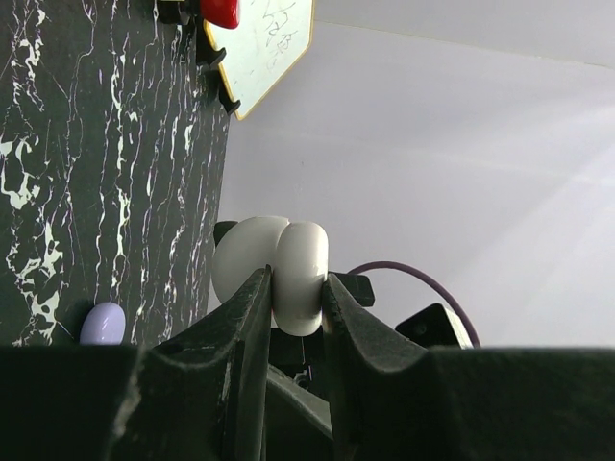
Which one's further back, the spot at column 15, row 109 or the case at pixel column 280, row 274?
spot at column 15, row 109
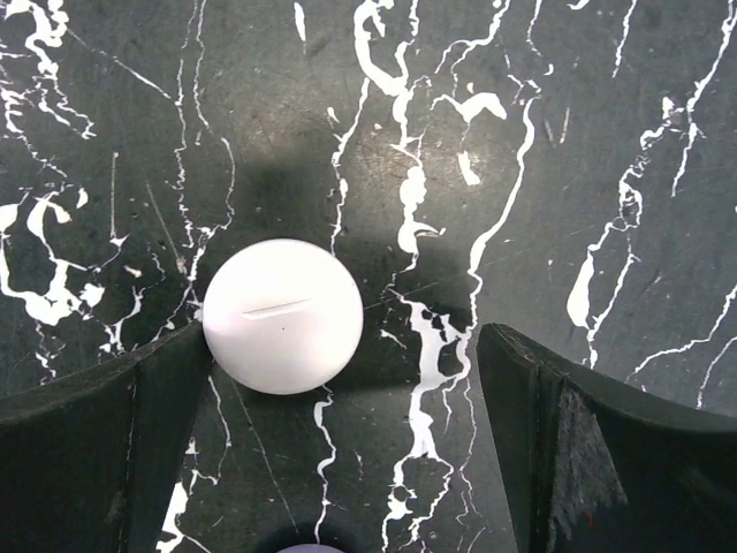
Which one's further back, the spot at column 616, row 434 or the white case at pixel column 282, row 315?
white case at pixel column 282, row 315
